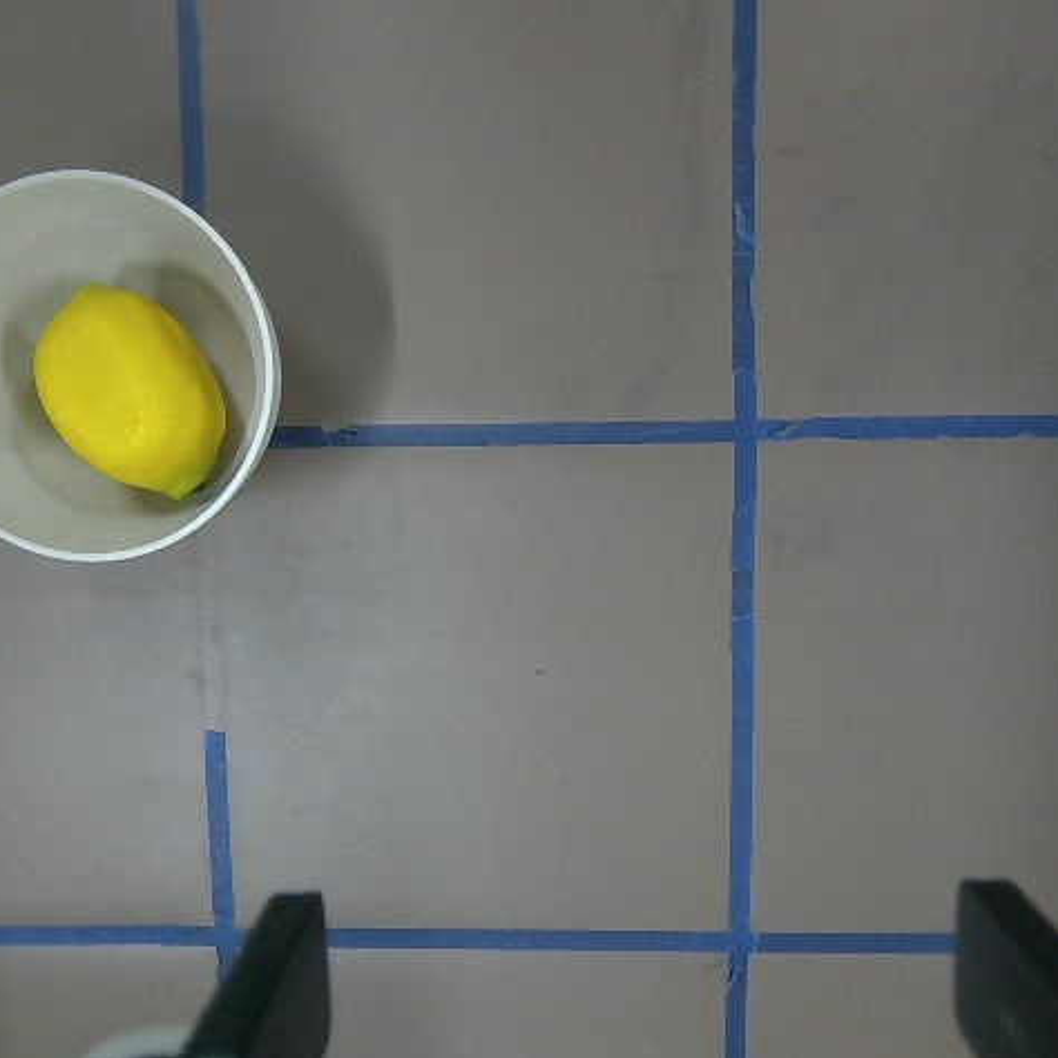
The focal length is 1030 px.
Do you know how wide the lemon is (cm)?
=> Approximately 8.5 cm.
Distance, the lemon at [130, 391] to the bowl at [50, 233] (cm)?
=> Approximately 7.7 cm.
